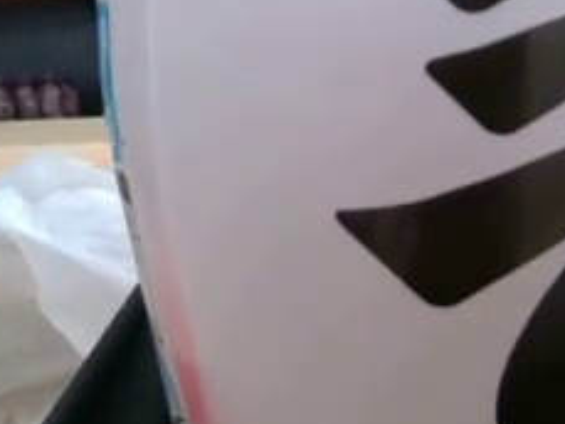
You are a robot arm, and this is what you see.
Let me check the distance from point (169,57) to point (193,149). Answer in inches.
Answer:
0.3
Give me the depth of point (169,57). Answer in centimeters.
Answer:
6.1
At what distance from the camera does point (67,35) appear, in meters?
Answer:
2.102
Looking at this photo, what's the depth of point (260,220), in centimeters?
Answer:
6.2
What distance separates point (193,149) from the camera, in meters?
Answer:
0.062
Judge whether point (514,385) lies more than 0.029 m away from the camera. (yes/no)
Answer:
yes
